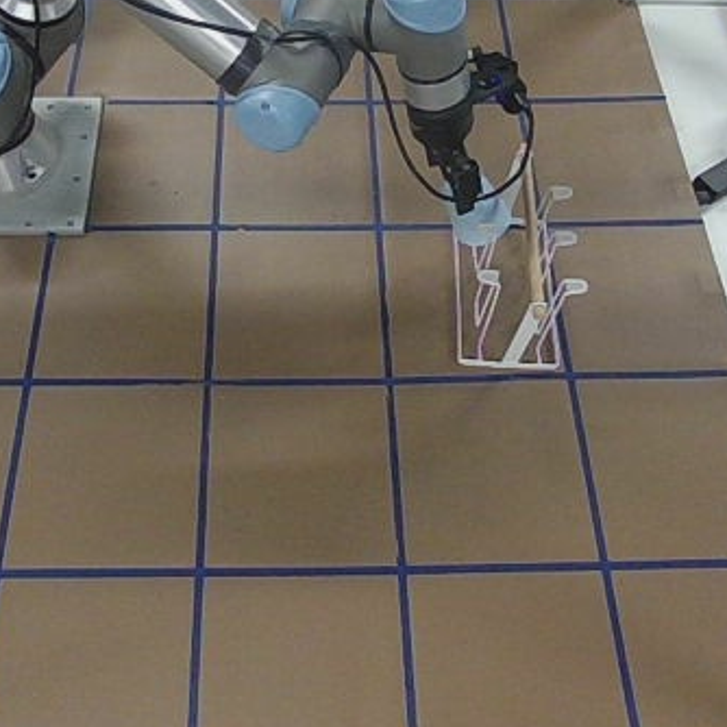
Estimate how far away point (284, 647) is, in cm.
90.8
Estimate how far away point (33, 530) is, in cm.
97.2
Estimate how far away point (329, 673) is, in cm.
89.0
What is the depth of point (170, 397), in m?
1.053
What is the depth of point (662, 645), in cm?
90.0
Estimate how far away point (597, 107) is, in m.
1.286
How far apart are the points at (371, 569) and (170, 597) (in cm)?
23.5
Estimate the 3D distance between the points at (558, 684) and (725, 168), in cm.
84.2
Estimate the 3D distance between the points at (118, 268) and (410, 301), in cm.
41.6
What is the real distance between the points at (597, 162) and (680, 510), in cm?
52.1
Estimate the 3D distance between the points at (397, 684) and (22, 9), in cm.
93.8
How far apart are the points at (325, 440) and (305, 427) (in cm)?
3.0
